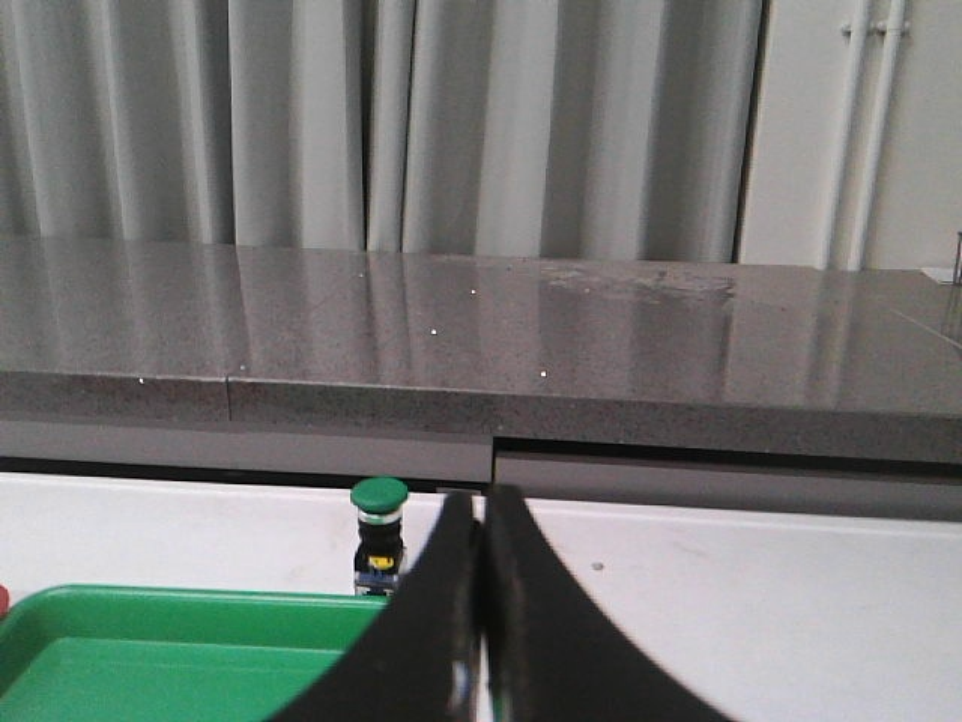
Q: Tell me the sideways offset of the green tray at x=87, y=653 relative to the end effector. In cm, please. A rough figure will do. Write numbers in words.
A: Left by twenty-four centimetres
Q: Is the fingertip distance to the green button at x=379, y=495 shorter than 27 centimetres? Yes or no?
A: No
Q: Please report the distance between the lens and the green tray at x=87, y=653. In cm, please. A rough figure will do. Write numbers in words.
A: Forty-five centimetres
